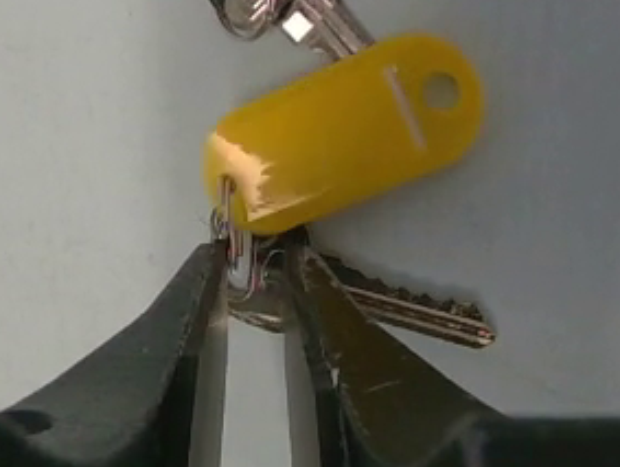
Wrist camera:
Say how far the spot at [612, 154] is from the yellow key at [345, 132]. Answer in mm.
41 mm.
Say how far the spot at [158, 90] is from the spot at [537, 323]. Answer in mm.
79 mm.
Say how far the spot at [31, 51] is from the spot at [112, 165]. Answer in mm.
28 mm.
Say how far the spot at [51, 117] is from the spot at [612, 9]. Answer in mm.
106 mm.
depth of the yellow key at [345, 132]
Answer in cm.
13.8 cm.
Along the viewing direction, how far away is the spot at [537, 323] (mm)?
146 mm.
